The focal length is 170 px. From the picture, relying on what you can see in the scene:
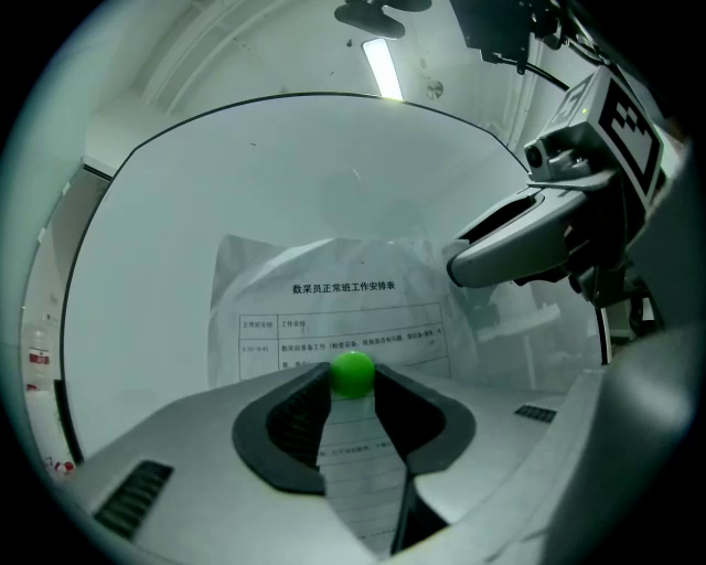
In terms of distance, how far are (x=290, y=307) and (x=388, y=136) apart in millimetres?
287

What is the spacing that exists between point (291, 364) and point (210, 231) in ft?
0.44

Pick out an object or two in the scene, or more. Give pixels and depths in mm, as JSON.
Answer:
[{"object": "small green magnet", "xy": [354, 373], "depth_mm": 108}, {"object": "paper", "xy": [330, 297], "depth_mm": 115}]

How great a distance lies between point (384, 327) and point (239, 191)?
0.18m

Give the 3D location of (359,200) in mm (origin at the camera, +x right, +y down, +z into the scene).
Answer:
(6, -79, 151)

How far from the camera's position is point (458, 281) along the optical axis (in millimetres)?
106

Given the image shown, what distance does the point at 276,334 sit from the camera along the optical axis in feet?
0.33

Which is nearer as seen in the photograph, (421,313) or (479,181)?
(421,313)

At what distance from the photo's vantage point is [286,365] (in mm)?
96

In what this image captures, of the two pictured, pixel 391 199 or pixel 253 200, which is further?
pixel 391 199

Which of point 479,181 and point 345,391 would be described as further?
point 479,181

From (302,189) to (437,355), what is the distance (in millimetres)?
188

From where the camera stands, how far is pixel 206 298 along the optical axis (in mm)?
101

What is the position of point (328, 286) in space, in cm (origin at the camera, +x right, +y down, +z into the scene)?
(-1.8, 0.3, 11.7)

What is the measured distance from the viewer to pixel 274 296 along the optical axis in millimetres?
109

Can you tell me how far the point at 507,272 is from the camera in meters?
0.07

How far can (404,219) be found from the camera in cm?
15.1

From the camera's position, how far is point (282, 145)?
17.1 centimetres
